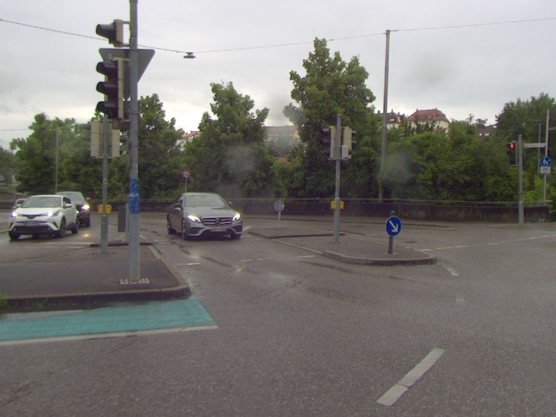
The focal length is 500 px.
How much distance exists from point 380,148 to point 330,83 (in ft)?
17.9

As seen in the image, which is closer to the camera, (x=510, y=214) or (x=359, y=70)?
(x=510, y=214)

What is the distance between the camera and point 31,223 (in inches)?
655

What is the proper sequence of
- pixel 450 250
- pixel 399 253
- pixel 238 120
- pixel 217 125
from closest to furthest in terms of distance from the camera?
pixel 399 253
pixel 450 250
pixel 238 120
pixel 217 125

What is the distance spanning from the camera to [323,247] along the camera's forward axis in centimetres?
1143

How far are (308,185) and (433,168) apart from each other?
8840mm

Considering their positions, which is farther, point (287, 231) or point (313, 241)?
point (287, 231)

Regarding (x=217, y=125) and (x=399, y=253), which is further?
(x=217, y=125)

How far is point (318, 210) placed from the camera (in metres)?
28.2

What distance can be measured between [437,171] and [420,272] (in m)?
16.0

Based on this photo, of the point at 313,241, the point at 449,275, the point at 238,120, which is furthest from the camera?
the point at 238,120

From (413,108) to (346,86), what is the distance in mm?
30375

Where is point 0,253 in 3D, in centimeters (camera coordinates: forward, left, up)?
(1114, 635, -99)

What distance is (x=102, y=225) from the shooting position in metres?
11.7

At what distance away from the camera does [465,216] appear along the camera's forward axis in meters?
22.0

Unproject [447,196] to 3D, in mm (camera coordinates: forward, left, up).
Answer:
(23829, -7843, 558)

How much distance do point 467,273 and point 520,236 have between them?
22.9ft

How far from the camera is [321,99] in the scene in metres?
27.2

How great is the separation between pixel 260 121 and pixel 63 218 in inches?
841

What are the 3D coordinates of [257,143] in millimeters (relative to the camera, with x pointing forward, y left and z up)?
(34600, 1469, 4398)

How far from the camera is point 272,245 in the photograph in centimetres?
1236

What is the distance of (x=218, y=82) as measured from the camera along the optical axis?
36.7 meters

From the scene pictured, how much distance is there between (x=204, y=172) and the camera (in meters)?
38.2
